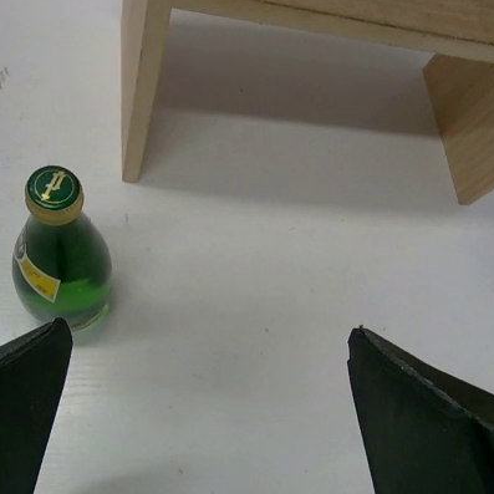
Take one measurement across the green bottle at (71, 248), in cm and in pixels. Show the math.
Actual size ≈ 5.7 cm
Edges: (14, 248), (107, 248)
Size in the image = 107 - 14 = 93 px
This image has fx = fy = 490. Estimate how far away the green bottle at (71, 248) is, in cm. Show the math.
Depth = focal length × actual size / size in the image = 490 × 5.7 / 93 = 30.0 cm
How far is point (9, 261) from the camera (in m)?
0.406
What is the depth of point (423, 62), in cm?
63.1
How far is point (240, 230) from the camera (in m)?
0.475
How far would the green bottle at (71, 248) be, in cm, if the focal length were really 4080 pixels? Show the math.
Depth = focal length × actual size / size in the image = 4080 × 5.7 / 93 = 250.1 cm
